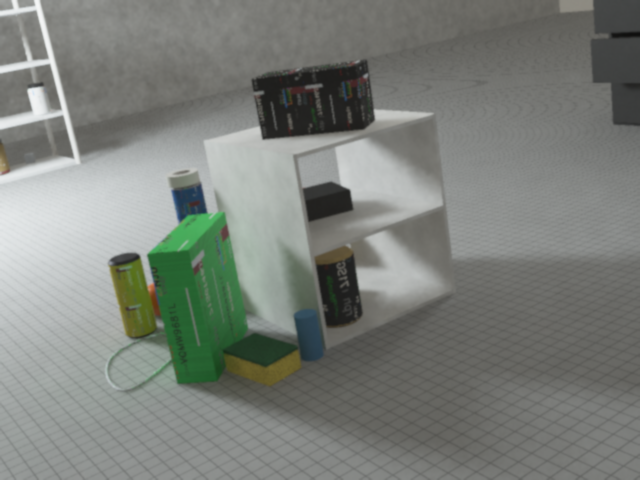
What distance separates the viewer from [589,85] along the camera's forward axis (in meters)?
2.90

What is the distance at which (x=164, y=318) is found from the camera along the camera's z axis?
110.8 cm

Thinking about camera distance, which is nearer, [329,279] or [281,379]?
[281,379]

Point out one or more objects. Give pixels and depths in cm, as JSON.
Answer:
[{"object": "cylinder", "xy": [308, 335], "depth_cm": 112.9}, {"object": "can", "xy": [132, 295], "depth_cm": 129.6}]

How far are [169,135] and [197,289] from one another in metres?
2.37

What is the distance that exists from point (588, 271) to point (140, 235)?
1070 millimetres

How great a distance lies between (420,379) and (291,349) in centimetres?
18.3

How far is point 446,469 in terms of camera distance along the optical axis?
2.782ft

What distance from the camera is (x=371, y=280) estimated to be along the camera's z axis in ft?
4.55

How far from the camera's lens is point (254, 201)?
121.9 cm

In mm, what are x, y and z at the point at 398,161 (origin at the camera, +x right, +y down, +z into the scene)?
(127, -127, 1308)

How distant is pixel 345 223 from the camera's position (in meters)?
1.24

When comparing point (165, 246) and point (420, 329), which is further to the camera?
point (420, 329)

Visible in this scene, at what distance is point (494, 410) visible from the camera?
94.2cm

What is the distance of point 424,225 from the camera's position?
1.30 meters

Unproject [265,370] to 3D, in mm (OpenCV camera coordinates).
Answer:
(-73, 174, 1079)

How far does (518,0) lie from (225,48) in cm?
242.0
